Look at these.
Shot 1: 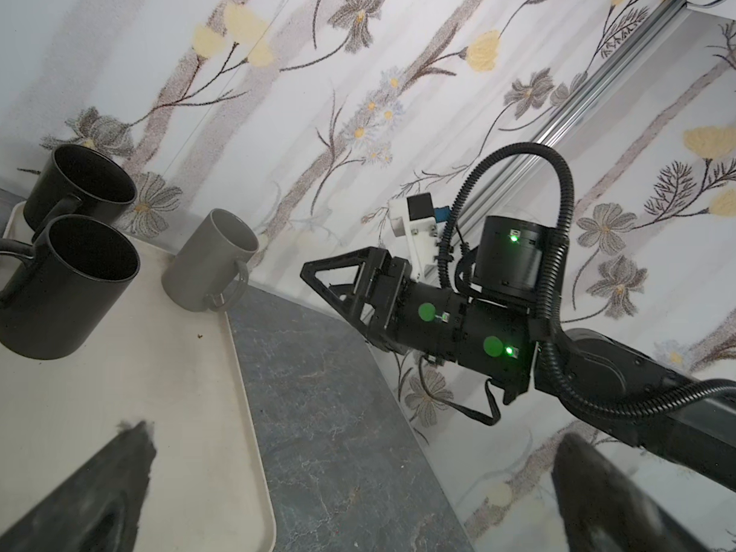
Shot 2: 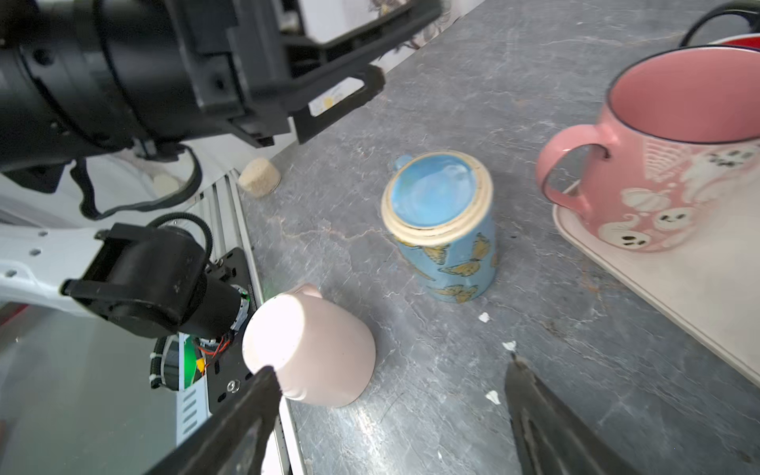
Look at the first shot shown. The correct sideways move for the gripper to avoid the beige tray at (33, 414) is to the right.
